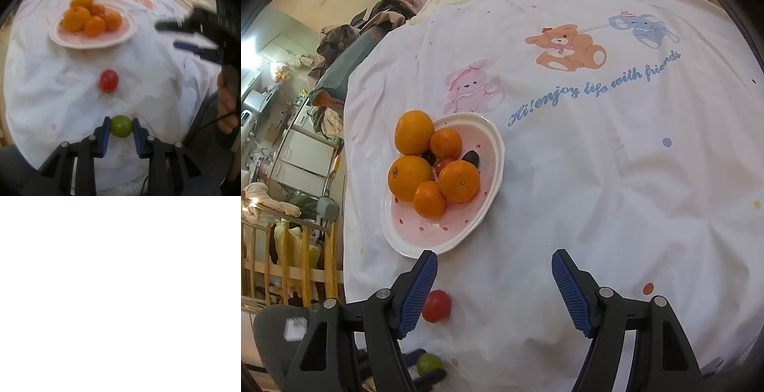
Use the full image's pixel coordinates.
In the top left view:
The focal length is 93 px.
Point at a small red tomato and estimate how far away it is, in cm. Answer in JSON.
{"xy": [108, 80], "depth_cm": 13.8}
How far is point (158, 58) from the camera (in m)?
0.183
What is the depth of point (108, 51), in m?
0.164
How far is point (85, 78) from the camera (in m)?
0.145
